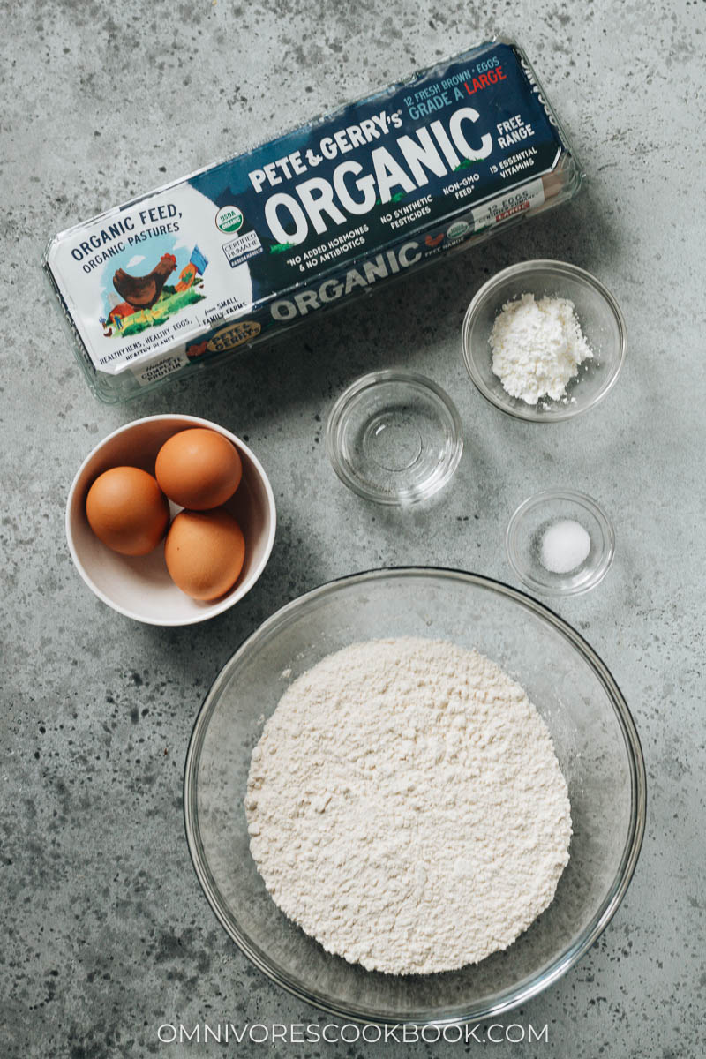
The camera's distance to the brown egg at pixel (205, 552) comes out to 0.57 m.
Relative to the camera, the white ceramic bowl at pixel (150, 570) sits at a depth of 0.61 m.
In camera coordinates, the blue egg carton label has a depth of 0.59 m.
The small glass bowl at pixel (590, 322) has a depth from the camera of 0.63 m.
